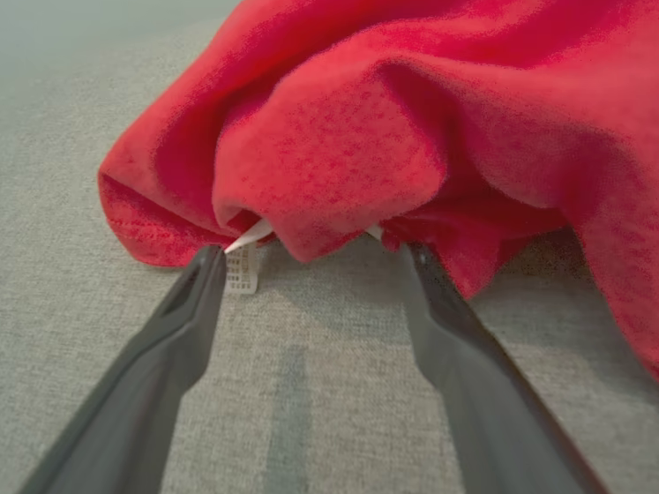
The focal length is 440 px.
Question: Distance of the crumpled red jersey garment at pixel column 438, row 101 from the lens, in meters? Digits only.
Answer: 0.089

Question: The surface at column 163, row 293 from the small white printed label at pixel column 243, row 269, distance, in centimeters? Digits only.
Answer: 3.5

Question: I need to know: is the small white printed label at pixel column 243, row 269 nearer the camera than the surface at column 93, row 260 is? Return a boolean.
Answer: true

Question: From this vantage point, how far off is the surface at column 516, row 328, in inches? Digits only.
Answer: 5.1

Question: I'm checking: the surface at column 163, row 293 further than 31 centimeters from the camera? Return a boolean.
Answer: false

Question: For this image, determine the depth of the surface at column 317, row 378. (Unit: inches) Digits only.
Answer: 5.4

